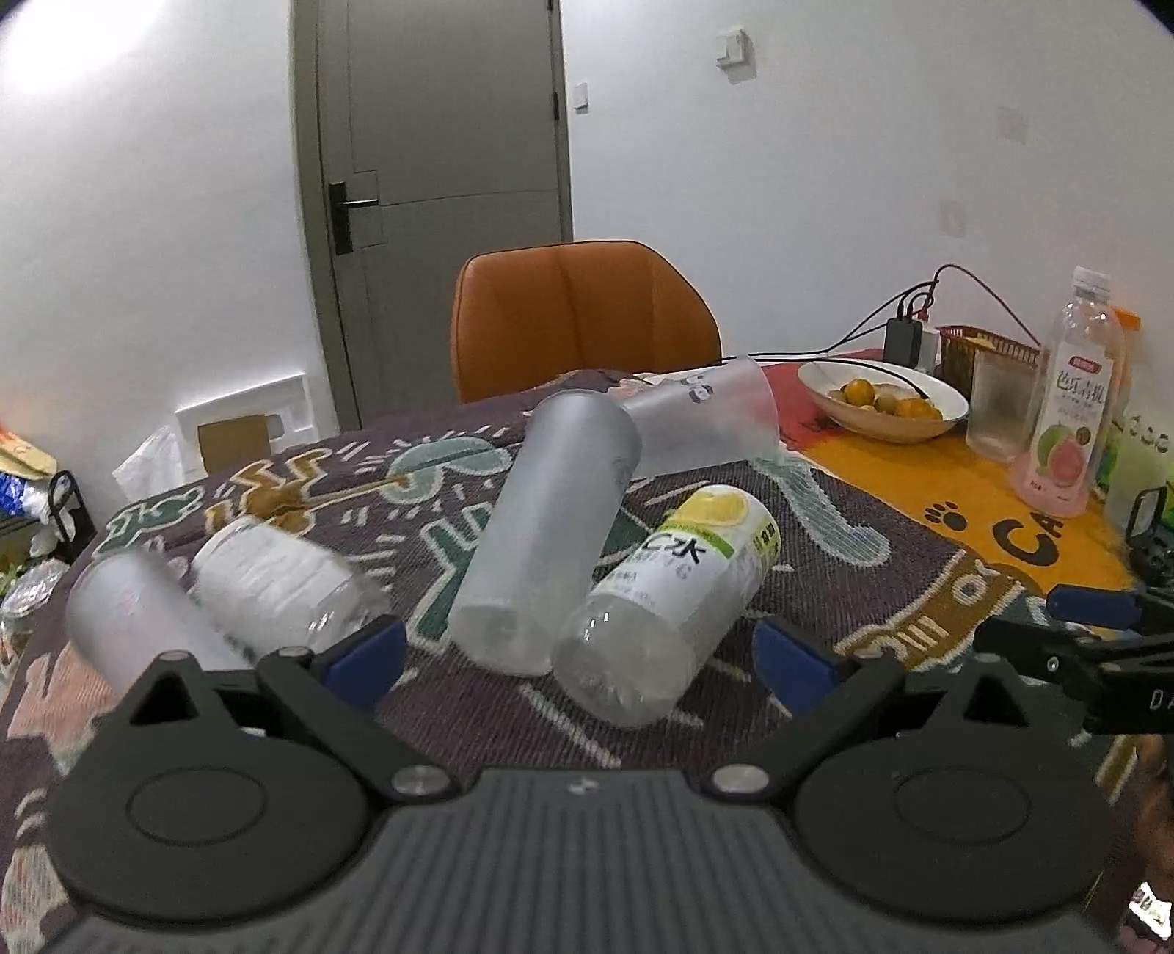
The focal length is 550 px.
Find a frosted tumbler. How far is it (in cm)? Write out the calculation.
Pixel: (544, 538)
Edges: (492, 510), (600, 553)
Size in the image = sqrt((600 - 492)^2 + (553 - 510)^2) = 116 px
Physical size ≈ 6.2 cm
Distance from the camera = focal length * physical size / size in the image = 550 * 6.2 / 116 = 29.4 cm
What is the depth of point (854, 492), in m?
0.350
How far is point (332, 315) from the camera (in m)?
1.471
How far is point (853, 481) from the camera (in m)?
0.424
